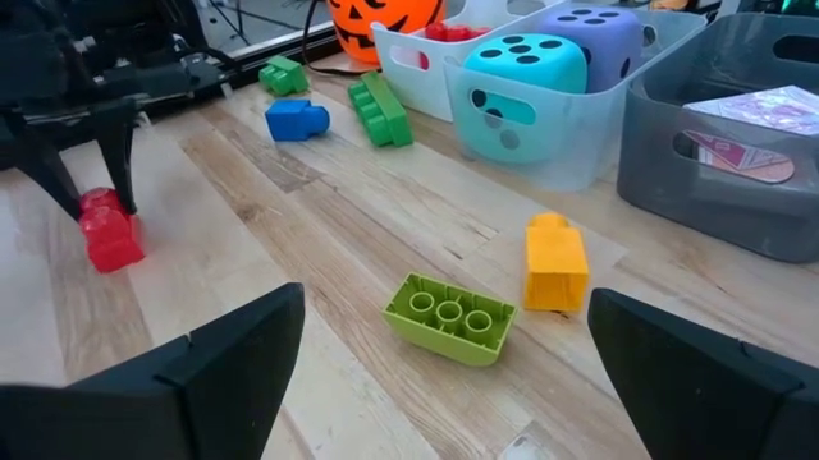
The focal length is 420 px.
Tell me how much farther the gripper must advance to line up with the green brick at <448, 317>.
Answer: 9.7 cm.
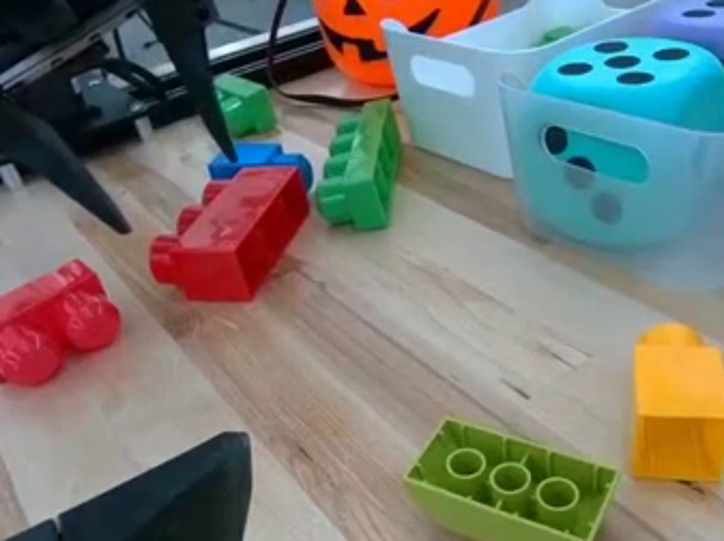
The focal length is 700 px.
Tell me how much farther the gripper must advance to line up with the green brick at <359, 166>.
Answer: 32.5 cm.
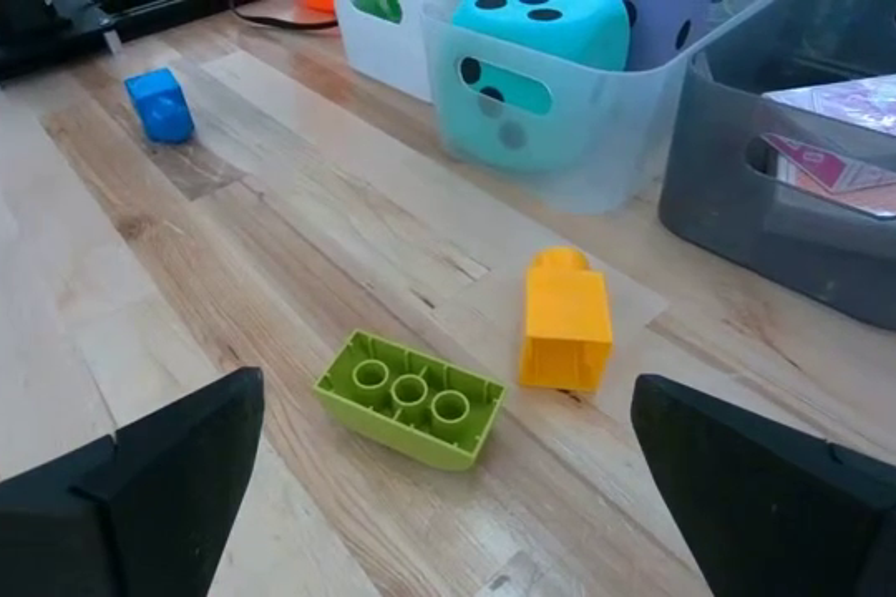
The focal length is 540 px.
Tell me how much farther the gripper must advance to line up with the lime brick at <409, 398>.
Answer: 8.0 cm.
